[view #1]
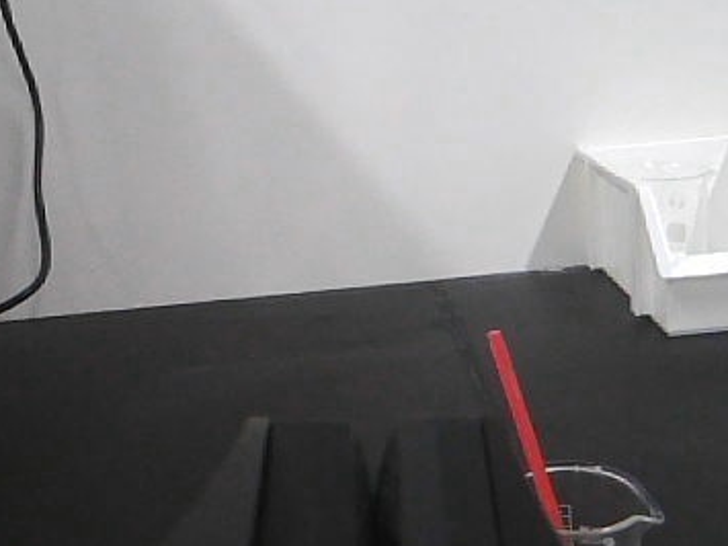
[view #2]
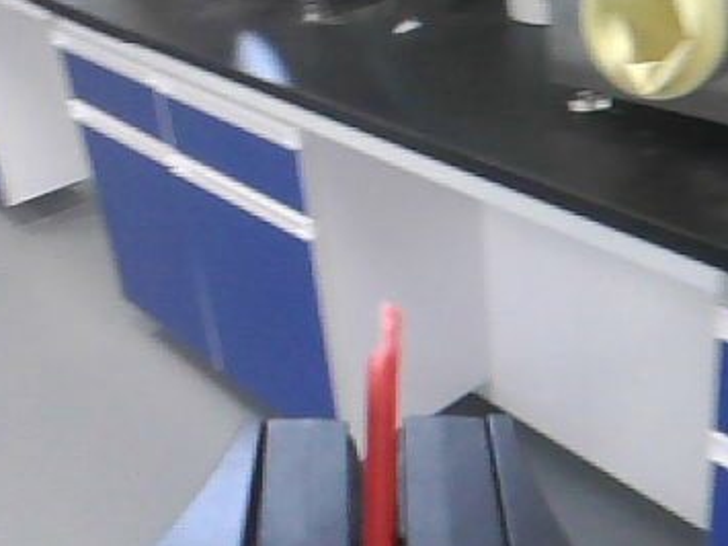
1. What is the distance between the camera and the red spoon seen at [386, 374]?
roughly 11.2 cm
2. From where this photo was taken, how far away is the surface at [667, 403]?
roughly 149.9 cm
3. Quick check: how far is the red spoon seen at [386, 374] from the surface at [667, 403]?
roughly 146.8 cm
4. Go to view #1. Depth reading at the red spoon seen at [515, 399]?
roughly 44.8 cm
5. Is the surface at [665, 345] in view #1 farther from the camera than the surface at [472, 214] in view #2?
no
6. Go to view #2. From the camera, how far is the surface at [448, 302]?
roughly 163.3 cm
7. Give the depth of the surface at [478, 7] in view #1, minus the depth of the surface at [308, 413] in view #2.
-77.2 cm
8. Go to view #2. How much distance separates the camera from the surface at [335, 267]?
roughly 145.2 cm
